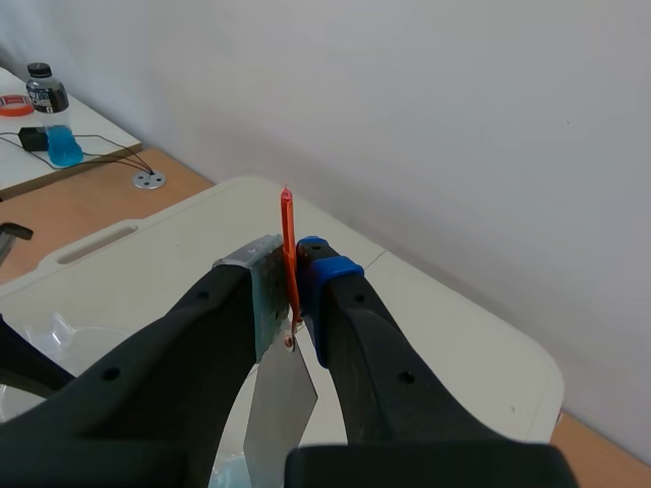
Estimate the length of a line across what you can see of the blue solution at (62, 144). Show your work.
True size: about 6.3 cm
Edges: (48, 152), (74, 139)
Size in the image = sqrt((74 - 48)^2 + (152 - 139)^2) = 29 px
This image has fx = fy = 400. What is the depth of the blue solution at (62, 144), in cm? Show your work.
Distance from the camera = focal length * true size / size in the image = 400 * 6.3 / 29 = 86.9 cm
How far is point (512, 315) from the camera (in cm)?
66.2
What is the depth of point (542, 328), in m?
0.641
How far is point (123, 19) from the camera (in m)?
0.884
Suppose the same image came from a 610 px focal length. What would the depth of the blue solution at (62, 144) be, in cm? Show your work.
Distance from the camera = focal length * true size / size in the image = 610 * 6.3 / 29 = 132.5 cm
